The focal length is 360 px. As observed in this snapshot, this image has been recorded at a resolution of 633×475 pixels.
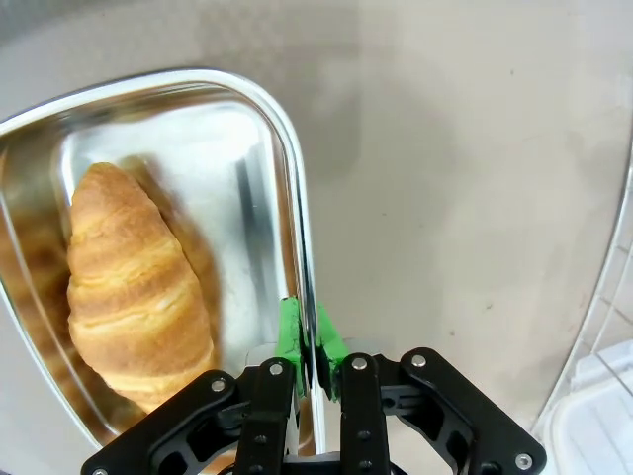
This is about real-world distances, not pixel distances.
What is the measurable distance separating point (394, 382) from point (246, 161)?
99mm

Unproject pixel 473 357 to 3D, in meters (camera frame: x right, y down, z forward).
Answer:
(0.090, 0.067, 0.191)

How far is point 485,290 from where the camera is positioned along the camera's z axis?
175 mm

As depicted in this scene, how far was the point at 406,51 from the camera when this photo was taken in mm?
131

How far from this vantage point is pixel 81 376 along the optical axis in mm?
166

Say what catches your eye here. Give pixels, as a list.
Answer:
- steel pan (290,167)

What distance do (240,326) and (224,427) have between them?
0.079 metres

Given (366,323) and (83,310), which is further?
(366,323)

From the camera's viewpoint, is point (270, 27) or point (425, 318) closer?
point (270, 27)

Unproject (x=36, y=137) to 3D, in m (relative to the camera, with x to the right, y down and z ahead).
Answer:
(-0.131, -0.049, 0.123)

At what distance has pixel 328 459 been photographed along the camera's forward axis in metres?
0.074

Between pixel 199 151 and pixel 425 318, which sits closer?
pixel 199 151

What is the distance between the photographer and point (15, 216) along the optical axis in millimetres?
127

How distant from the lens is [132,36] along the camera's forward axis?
4.64 inches

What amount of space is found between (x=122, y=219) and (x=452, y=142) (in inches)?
5.56

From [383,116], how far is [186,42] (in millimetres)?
87

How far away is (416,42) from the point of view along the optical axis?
12.9cm

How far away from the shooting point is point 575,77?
137 millimetres
